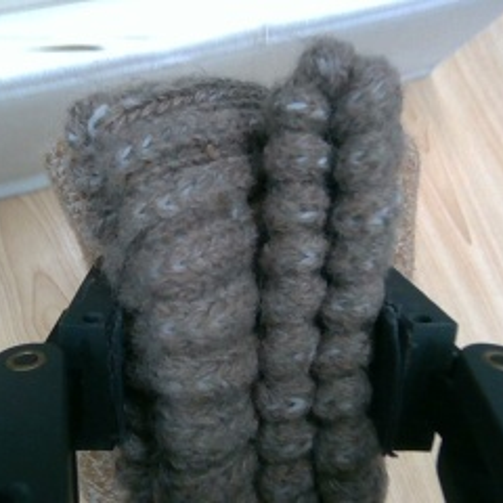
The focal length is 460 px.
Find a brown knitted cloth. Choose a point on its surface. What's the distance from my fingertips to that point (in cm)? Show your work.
Where the fingertips would meet: pixel (234, 286), depth ≈ 11.2 cm
Brown knitted cloth: pixel (227, 185), depth ≈ 7.7 cm
Forward = object depth − fingertip depth = 7.7 − 11.2 = -3.5 cm
Right of the fingertips ≈ -0.4 cm
Down from the fingertips ≈ -2.0 cm
Straight-line distance = √(forward² + right² + down²) = √((-3.5)² + (-0.4)² + (-2.0)²) = 4.1 cm
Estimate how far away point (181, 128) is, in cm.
7.9
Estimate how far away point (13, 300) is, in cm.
24.1
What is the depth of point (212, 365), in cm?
7.4
